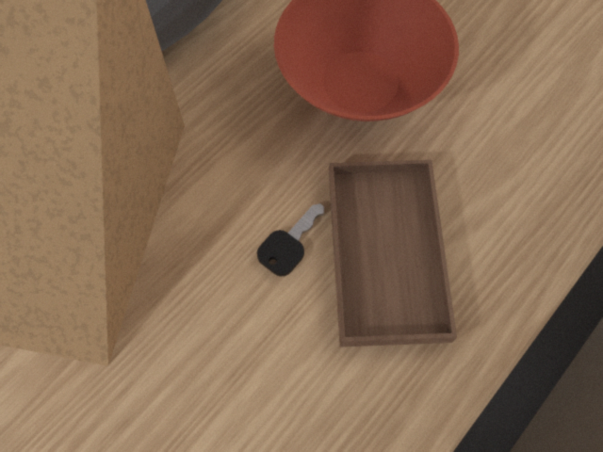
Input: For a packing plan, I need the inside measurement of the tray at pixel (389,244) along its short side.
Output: Around 5 cm
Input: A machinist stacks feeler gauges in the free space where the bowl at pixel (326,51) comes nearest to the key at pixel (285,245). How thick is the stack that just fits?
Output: Around 4 cm
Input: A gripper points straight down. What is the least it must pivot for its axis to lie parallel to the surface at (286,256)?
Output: Around 90 deg
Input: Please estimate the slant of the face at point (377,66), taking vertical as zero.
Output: Around 90 deg
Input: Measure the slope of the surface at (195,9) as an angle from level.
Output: Around 23 deg
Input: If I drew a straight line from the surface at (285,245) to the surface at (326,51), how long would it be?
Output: Around 11 cm
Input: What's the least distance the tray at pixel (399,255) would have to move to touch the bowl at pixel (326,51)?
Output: Around 2 cm
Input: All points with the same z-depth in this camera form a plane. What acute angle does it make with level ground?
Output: Around 24 deg
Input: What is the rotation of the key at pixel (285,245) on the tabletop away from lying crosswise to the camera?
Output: Around 51 deg
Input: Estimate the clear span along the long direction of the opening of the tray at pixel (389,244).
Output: Around 9 cm
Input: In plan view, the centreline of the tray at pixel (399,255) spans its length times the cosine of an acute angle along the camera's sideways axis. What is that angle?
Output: Around 88 deg
